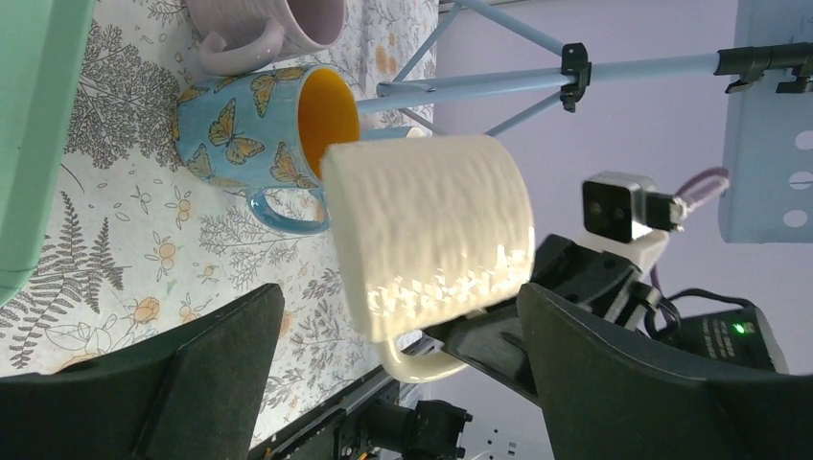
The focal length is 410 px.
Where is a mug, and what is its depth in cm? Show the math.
Pixel: (258, 33)
Opposite edges: (204, 37), (338, 37)
Apparent size = 338 - 204 = 134 px
True size ~ 10.3 cm
Distance from the camera = focal length * true size / apparent size = 410 * 10.3 / 134 = 31.5 cm
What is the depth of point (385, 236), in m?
0.163
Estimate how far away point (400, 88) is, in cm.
50.0
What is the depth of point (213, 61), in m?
0.289
